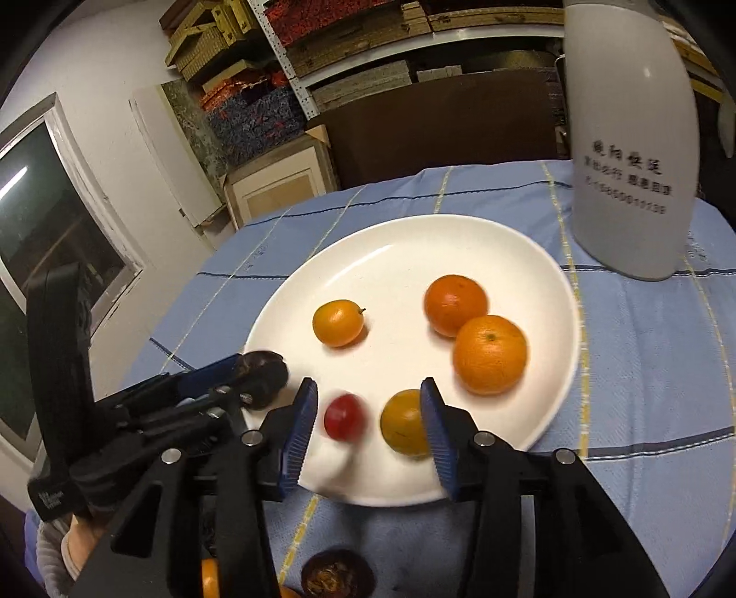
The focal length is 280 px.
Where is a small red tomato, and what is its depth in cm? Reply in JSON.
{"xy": [343, 416], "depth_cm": 15.6}
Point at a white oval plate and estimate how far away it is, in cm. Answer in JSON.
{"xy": [384, 267], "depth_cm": 27.5}
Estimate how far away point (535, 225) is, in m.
0.258
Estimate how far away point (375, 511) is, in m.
0.139
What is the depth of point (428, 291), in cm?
18.9
